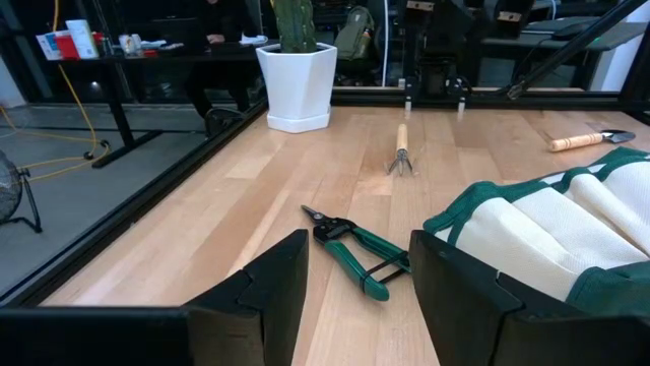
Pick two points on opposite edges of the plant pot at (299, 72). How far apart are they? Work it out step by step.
Physical size ≈ 13.7 cm
Edges: (296, 54), (299, 132)
Size in pixels = √((299 − 296)² + (132 − 54)²) = 78 px
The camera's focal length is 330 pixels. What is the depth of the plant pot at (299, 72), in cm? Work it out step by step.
Depth = focal length × physical size ÷ size in pixels = 330 × 13.7 ÷ 78 = 58.0 cm
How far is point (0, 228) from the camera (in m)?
1.961
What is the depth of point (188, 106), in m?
3.887
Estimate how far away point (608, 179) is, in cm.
25.0
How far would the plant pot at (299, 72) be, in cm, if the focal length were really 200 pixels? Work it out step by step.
Depth = focal length × physical size ÷ size in pixels = 200 × 13.7 ÷ 78 = 35.1 cm
